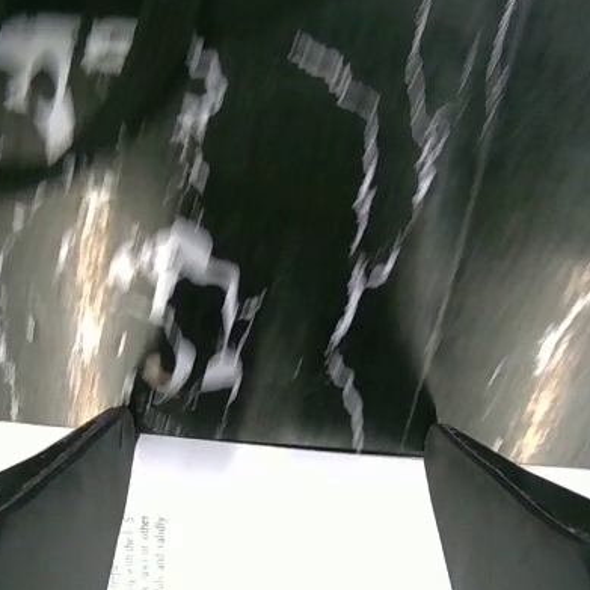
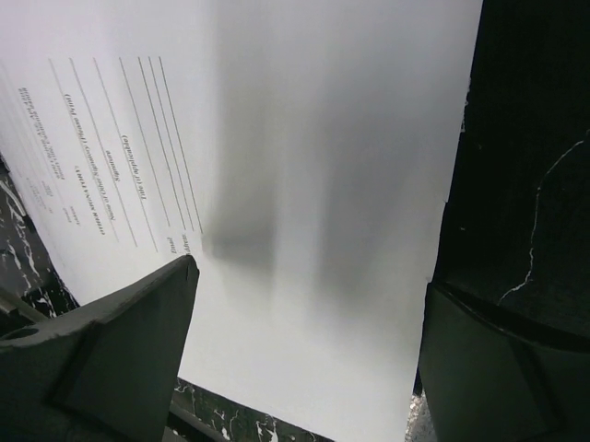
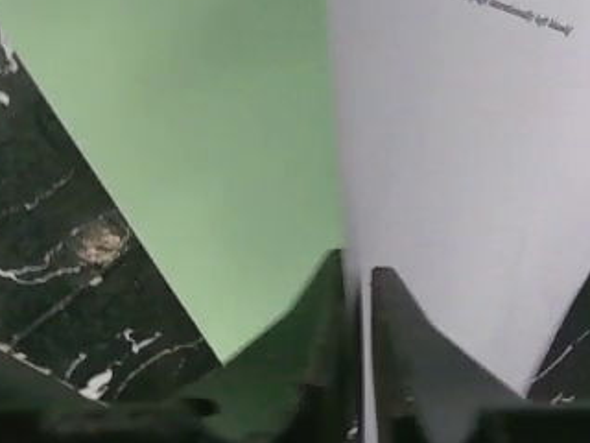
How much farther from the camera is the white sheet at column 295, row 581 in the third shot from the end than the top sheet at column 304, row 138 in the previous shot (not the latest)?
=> 3.5 centimeters
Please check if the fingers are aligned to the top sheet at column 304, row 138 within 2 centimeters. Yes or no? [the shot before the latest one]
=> no
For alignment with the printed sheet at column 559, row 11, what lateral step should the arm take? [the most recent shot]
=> 6.2 centimeters to the right
